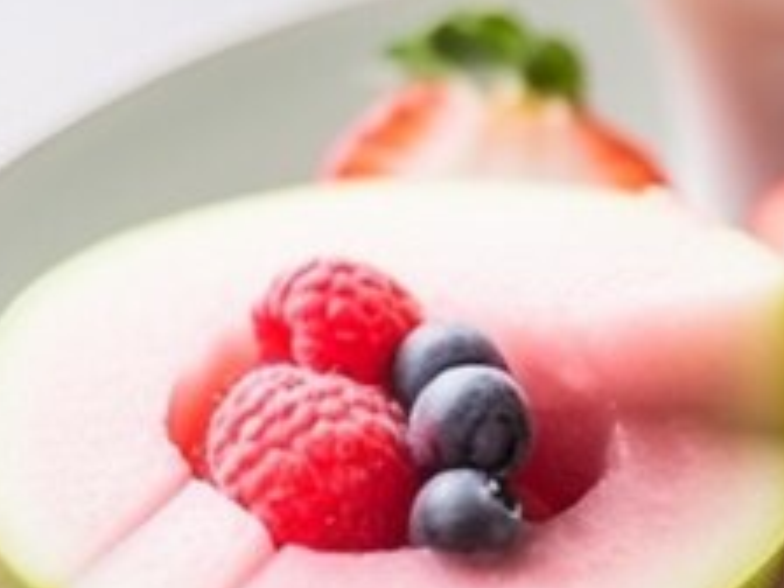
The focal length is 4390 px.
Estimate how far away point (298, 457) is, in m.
0.489
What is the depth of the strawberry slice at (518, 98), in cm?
59.7
